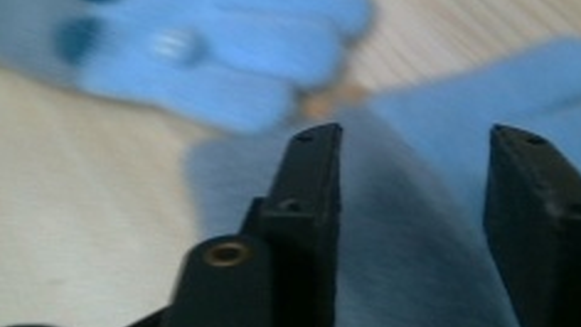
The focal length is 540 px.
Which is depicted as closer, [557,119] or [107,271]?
[557,119]

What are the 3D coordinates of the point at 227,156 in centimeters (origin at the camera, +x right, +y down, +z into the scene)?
(-1.6, -0.2, 14.1)

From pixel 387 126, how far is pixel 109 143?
7.5 centimetres

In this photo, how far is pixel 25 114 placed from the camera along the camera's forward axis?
15.8cm

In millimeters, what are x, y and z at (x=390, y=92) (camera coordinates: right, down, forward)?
(27, -19, 139)

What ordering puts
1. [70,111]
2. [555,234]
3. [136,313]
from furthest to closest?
[70,111]
[136,313]
[555,234]

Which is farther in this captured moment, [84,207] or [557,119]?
[84,207]

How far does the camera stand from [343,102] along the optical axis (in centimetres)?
14.1

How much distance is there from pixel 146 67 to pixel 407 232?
3.22 inches

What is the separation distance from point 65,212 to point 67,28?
0.160 ft

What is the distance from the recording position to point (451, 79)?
13.6 centimetres

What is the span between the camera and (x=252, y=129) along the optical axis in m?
0.138

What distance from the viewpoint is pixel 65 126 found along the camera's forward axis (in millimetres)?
154

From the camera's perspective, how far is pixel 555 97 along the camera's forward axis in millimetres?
116

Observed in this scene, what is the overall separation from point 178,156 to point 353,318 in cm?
6.8

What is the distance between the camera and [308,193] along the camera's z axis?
0.077 meters

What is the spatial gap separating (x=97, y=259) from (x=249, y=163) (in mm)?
44

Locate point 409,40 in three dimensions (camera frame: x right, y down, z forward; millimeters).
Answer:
(33, -34, 143)

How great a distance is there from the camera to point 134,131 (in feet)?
0.492

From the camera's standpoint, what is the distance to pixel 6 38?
152 mm

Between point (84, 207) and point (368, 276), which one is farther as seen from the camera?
point (84, 207)

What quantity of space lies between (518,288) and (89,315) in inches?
3.94

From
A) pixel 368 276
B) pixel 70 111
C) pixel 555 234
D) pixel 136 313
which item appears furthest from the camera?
pixel 70 111
